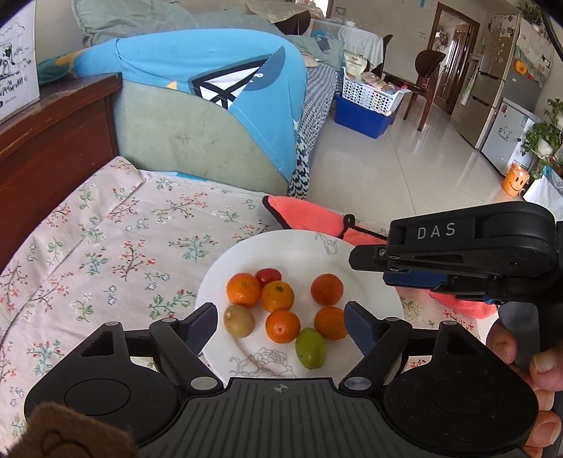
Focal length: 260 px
To grasp the green lime, what opening width is needed? I need it in m. Leave out the unit. -> 0.025
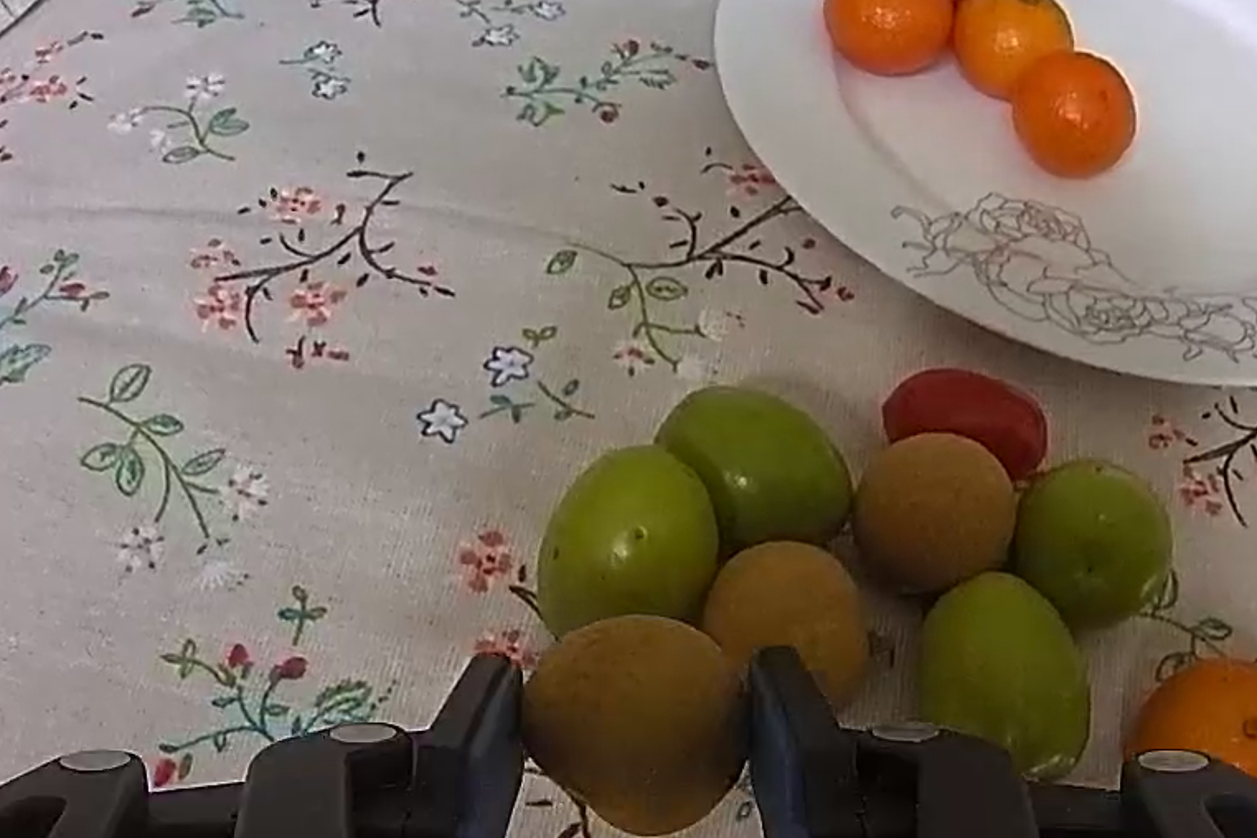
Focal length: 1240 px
To grasp the brown fruit, what opening width is needed? I need it in m. Leave out the unit. -> 0.027
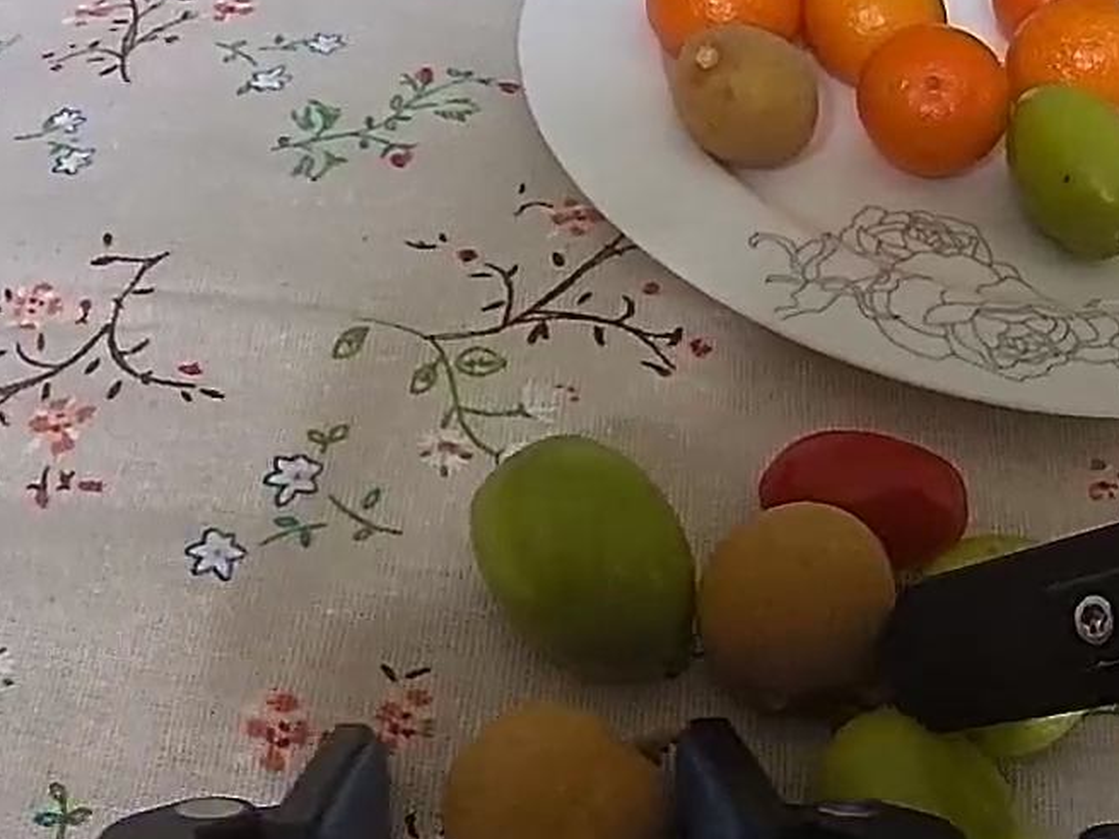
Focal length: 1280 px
To grasp the green fruit near column 574, row 557, what opening width is needed? I need it in m. Leave out the unit. -> 0.026
